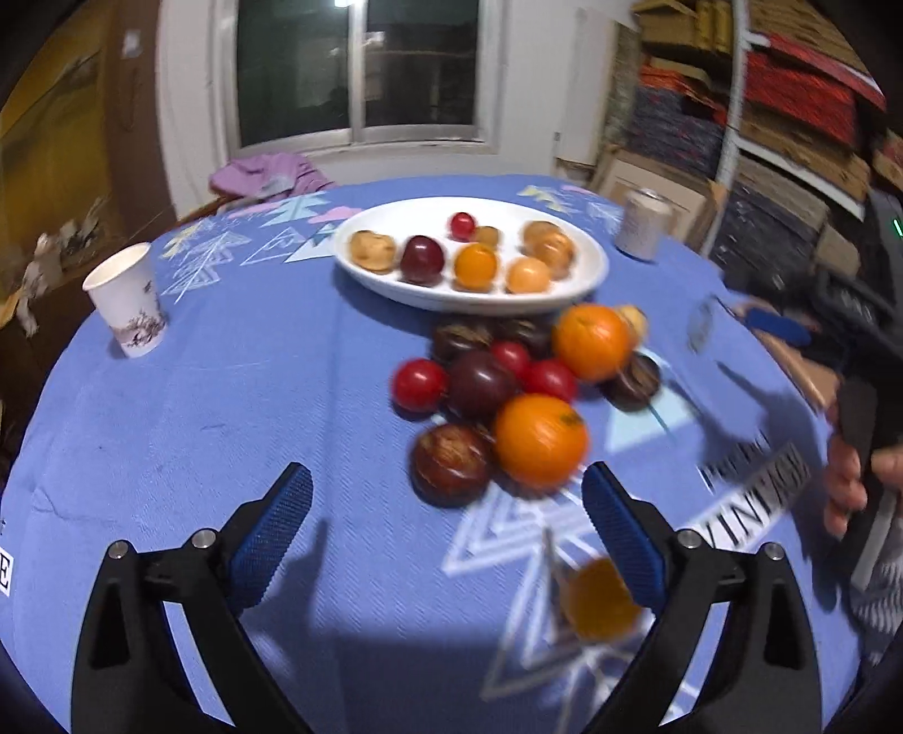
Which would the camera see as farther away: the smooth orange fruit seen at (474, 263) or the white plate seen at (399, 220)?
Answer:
The farther one is the white plate.
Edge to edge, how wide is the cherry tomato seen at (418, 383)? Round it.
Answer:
About 1 inch across.
